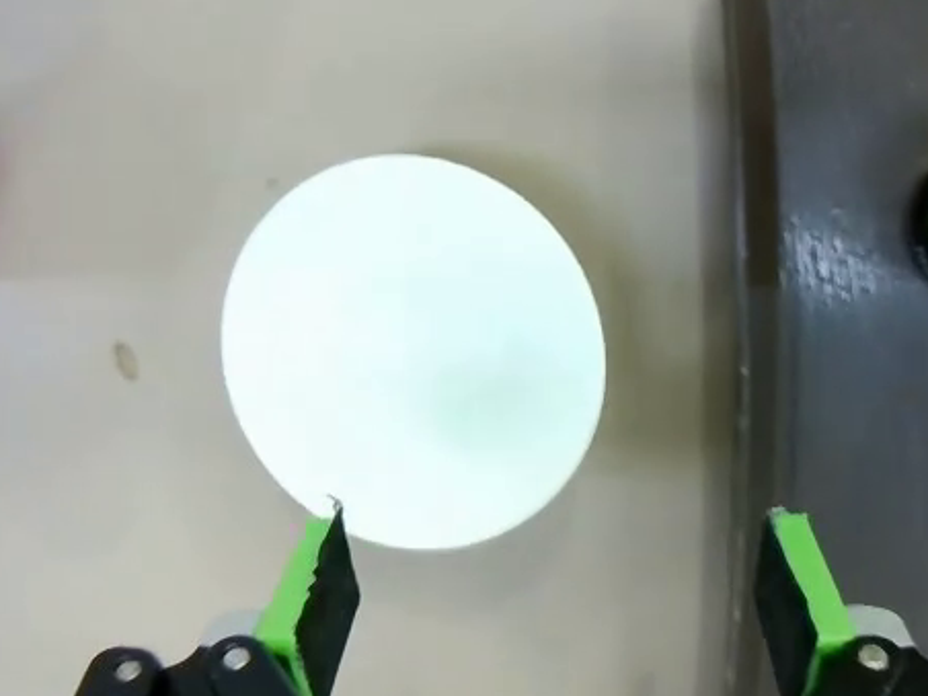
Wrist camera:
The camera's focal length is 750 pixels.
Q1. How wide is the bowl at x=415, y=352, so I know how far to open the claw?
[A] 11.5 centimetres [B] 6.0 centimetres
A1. A

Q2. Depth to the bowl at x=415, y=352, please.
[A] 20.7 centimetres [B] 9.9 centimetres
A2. A

